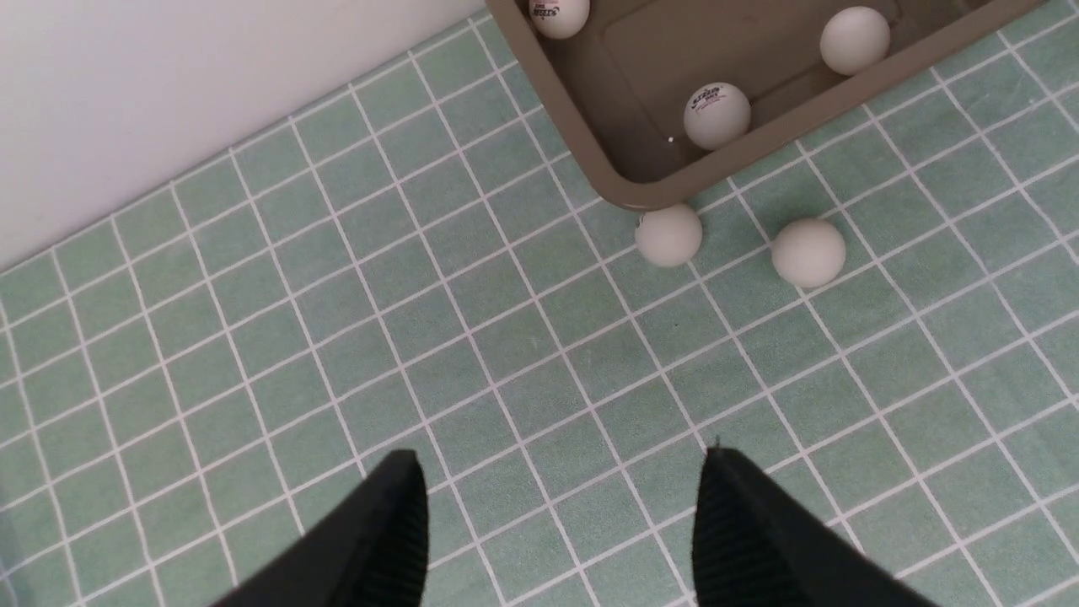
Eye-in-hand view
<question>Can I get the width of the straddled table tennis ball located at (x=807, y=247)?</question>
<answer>Around 0.040 m.</answer>
